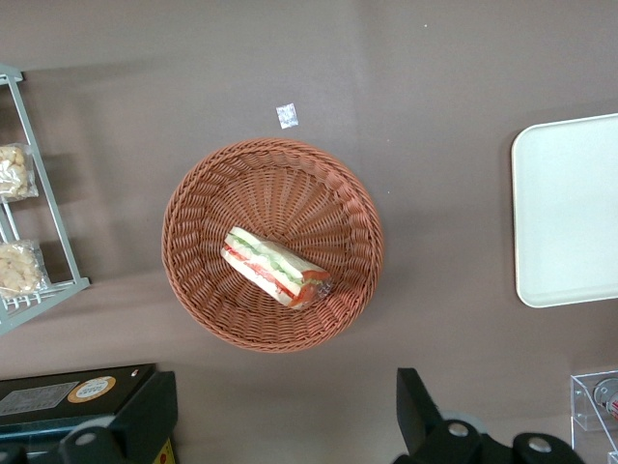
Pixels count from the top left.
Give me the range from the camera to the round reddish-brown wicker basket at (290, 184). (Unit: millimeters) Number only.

521

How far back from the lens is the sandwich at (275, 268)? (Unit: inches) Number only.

17.9

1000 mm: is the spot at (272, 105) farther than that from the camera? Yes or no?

No

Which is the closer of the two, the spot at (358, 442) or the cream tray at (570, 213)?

cream tray at (570, 213)

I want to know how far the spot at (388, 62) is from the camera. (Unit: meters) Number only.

0.500

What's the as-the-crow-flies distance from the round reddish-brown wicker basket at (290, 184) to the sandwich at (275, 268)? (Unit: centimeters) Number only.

13.0

